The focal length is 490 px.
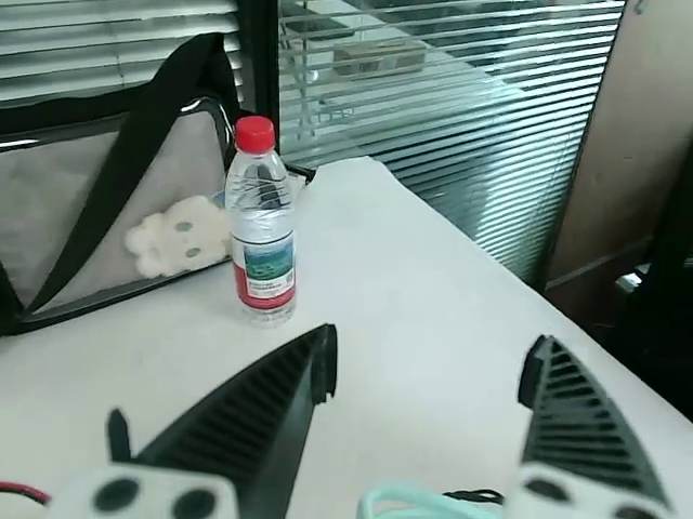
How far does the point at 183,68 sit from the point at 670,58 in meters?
1.015

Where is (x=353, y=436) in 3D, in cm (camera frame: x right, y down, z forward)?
(-0.3, 16.1, 44.4)

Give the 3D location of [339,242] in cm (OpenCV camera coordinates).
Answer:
(-2.3, -2.2, 64.5)

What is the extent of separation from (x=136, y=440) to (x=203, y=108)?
1.052 feet

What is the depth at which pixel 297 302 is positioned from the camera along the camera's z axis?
1.836 feet

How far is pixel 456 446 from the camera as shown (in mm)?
445

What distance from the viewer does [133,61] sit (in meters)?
0.570

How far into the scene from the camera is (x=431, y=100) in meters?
0.852

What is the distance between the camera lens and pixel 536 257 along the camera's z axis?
4.282 feet

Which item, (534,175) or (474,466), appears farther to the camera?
(534,175)

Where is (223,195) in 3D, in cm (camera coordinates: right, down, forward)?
(-14.7, -7.1, 53.8)

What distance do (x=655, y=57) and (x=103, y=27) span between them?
1.004 metres

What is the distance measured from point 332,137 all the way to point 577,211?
670mm

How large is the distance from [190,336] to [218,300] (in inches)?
2.25

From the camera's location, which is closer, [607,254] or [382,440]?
[382,440]

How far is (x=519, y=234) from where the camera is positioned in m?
1.210

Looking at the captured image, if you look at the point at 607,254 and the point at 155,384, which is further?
the point at 607,254

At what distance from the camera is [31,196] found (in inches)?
17.50

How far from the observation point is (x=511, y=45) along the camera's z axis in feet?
2.827

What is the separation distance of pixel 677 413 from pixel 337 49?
24.20 inches

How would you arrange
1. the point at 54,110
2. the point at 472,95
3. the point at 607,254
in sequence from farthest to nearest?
the point at 607,254 → the point at 472,95 → the point at 54,110

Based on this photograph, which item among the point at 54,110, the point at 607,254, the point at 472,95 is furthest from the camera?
the point at 607,254

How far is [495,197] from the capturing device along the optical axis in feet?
3.560
